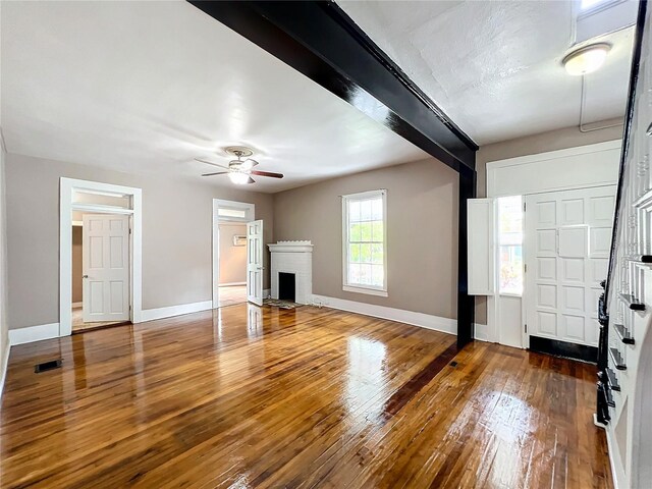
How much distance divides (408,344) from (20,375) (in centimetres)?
446

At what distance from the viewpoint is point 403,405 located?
2406 millimetres

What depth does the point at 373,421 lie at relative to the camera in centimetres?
220

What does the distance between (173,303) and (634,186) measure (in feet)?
20.7

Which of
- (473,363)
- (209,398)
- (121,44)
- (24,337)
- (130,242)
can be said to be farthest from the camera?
(130,242)

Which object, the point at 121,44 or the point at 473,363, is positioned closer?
the point at 121,44

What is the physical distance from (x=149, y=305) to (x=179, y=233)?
57.2 inches

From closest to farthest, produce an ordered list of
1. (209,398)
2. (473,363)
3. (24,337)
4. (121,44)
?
(121,44), (209,398), (473,363), (24,337)

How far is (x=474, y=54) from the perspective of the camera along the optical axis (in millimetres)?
2037

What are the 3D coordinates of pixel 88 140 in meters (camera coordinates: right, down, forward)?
(-2.93, -1.29, 3.48)

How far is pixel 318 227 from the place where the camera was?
629 centimetres

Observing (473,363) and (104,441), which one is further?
(473,363)

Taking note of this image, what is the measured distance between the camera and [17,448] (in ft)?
6.37

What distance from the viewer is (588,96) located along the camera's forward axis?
2617mm

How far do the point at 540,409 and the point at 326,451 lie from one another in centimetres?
185

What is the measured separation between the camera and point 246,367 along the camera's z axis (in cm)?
318

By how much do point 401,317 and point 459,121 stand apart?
10.3 feet

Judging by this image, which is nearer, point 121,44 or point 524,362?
point 121,44

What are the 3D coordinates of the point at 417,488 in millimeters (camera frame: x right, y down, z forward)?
(516, 1382, 1597)

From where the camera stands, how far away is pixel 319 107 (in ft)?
8.92

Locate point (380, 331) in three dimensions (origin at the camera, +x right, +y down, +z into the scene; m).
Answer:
(0.85, 1.36, 4.39)

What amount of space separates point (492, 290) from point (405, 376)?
1.81 metres

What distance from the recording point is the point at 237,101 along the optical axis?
257 cm
